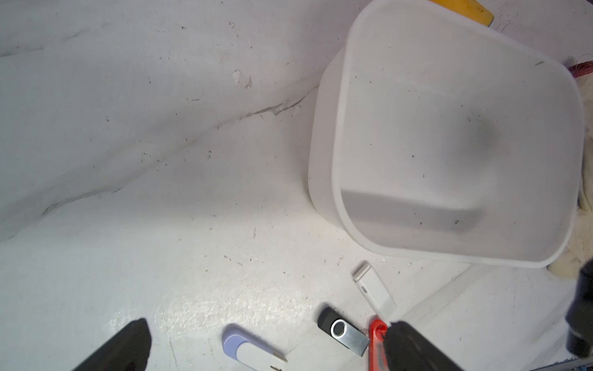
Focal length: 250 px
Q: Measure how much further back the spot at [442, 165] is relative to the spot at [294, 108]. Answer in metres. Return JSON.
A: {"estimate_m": 0.059}
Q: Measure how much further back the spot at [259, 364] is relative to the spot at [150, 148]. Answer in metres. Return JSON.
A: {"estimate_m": 0.026}
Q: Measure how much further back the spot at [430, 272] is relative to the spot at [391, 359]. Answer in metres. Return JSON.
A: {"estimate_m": 0.171}
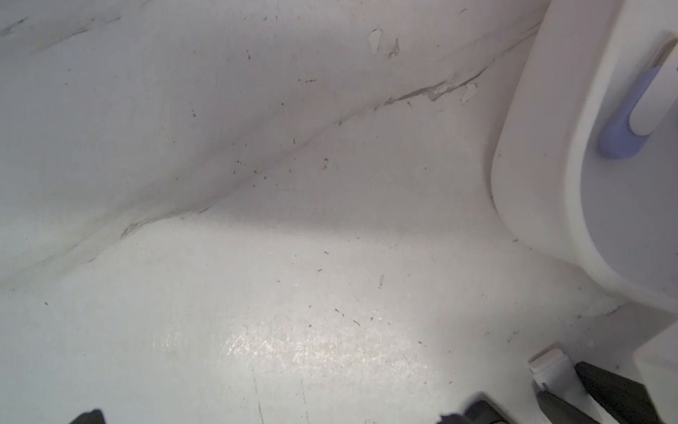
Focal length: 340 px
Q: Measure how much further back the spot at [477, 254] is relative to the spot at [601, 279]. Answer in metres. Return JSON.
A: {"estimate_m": 0.062}
